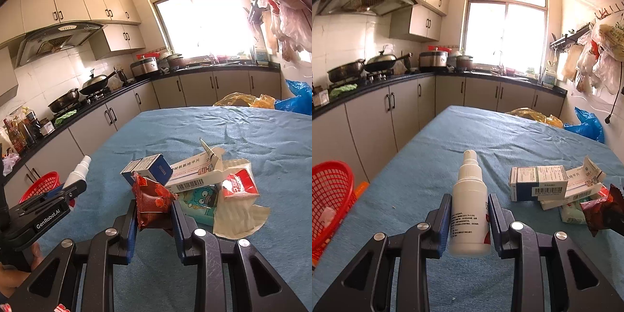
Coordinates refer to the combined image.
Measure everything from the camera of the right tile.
Q1. The white spray bottle at 470,206 less wide than 5 cm? Yes or no?
A1. Yes.

